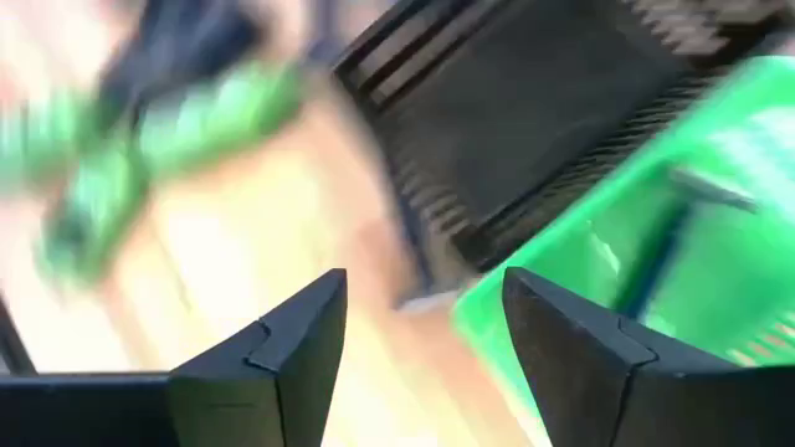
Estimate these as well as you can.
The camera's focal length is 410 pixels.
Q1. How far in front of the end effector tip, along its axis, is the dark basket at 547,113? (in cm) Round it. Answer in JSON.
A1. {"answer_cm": 12}

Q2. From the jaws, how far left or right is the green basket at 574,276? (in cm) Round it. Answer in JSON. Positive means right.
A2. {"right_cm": 8}

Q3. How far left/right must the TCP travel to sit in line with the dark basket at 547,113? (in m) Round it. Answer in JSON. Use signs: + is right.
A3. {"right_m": 0.06}

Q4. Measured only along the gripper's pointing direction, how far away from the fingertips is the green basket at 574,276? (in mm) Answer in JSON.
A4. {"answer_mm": 86}

